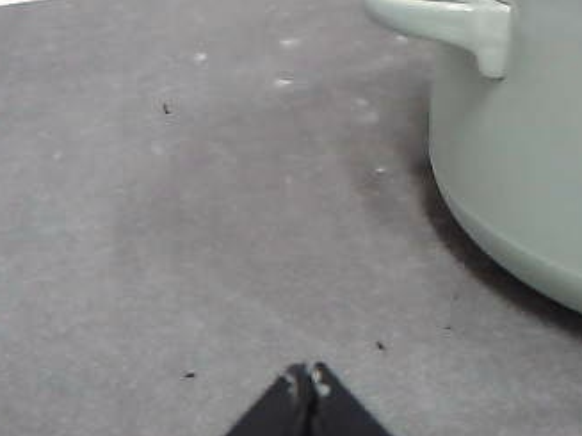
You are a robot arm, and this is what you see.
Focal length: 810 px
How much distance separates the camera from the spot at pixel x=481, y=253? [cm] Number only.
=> 35.5
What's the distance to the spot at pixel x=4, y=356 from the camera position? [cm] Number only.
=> 32.8
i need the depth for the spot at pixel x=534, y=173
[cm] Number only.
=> 27.9
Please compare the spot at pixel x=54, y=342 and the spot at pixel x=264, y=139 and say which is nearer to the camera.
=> spot at pixel x=54, y=342
